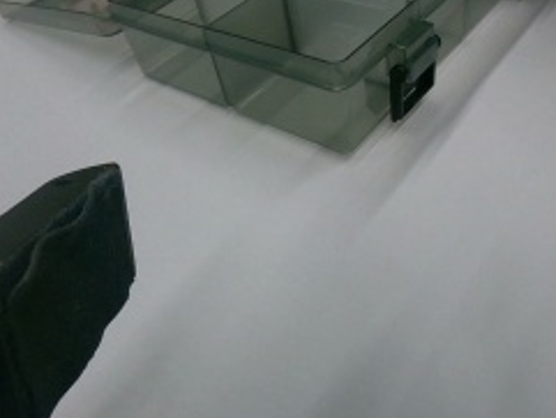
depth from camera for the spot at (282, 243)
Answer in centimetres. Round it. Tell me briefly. Estimated at 17 centimetres.
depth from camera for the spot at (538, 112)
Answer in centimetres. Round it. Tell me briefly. Estimated at 19 centimetres.
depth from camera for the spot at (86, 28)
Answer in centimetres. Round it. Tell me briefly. Estimated at 29 centimetres.
